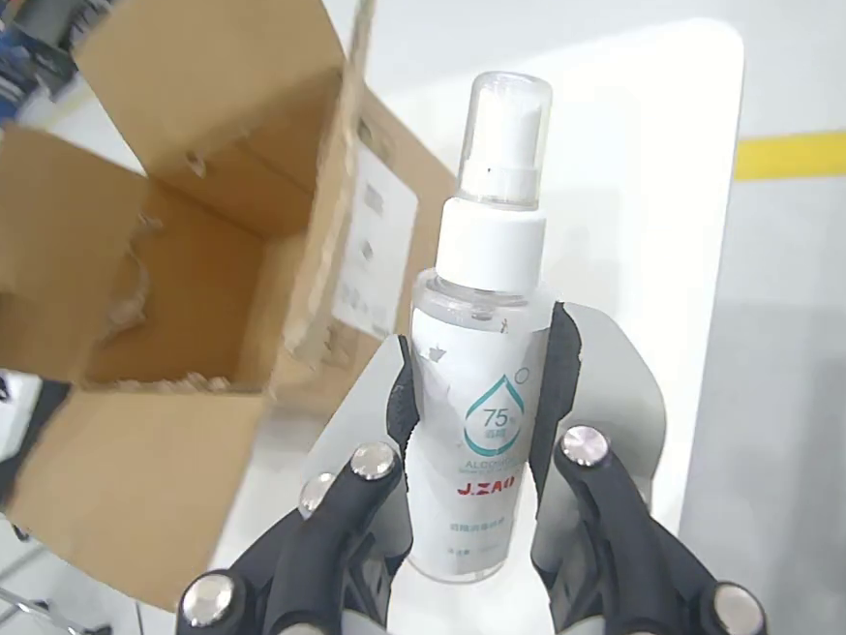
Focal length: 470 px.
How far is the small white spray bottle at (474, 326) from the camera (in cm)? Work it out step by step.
Physical span ≈ 3.4 cm
Endpoints: (412, 317), (546, 337)
Span in the image = √((546 − 412)² + (337 − 317)²) = 135 px
Distance from the camera = focal length × physical span ÷ span in the image = 470 × 3.4 ÷ 135 = 11.8 cm
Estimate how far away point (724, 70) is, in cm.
34.3
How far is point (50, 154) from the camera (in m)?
0.414
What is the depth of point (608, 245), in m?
0.360
